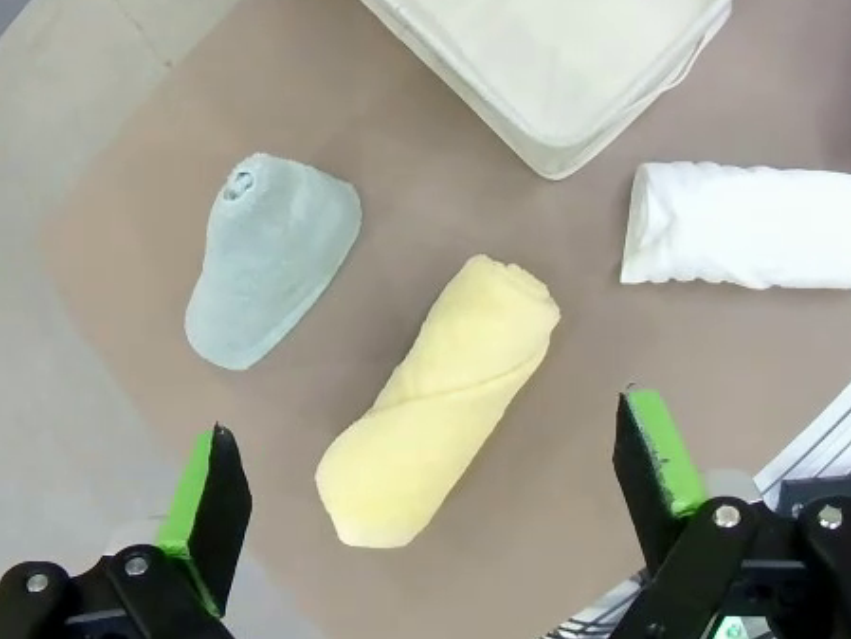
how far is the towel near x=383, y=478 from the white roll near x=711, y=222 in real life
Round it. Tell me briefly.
distance from the white roll near x=711, y=222 to the towel near x=383, y=478 is roughly 29cm
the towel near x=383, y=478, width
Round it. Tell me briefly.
To grasp the towel near x=383, y=478, the gripper must open about 8cm.
